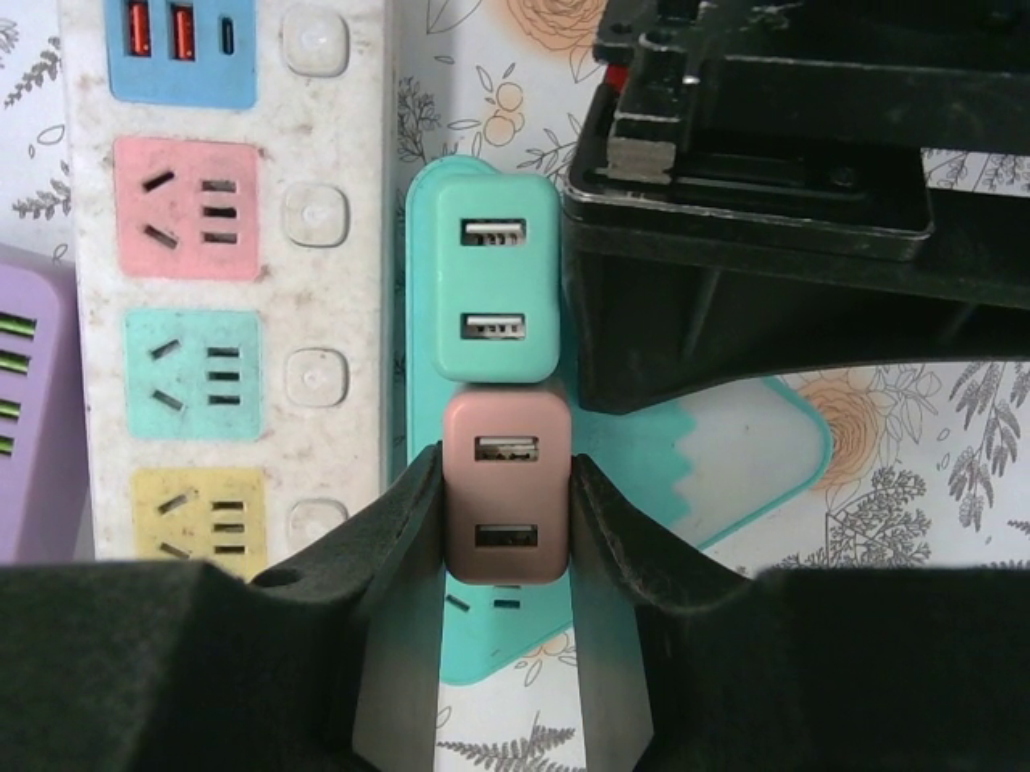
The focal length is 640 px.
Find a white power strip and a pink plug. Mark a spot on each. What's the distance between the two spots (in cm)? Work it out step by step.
White power strip: pixel (234, 256), depth ≈ 16.0 cm
Pink plug: pixel (506, 435), depth ≈ 12.4 cm
Offset across the image ≈ 8.2 cm
Depth offset = 16.0 − 12.4 = 3.6 cm
Total distance = √(offset across the image² + depth offset²) = √(8.2² + 3.6²) = 9.0 cm
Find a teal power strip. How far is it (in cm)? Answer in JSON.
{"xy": [488, 634], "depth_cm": 18.1}
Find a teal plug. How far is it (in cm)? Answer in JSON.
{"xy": [480, 224], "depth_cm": 12.0}
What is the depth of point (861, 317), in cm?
11.4
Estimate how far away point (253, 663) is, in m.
0.04
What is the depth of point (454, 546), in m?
0.12
